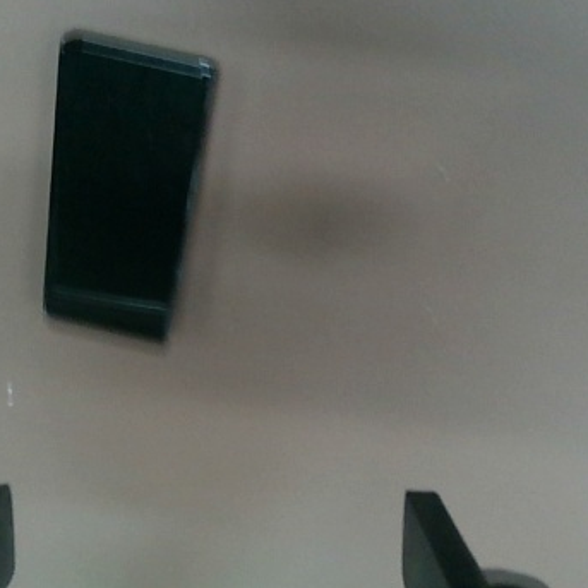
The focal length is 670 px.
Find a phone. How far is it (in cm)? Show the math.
Location: (134, 102)
Opposite edges: (51, 173), (193, 199)
Apparent span = sqrt((193 - 51)^2 + (199 - 173)^2) = 144 px
Actual span ≈ 7.0 cm
Depth = focal length * actual span / apparent span = 670 * 7.0 / 144 = 32.6 cm
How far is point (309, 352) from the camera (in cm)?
36.9
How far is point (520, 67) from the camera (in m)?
0.289
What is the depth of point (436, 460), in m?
0.400
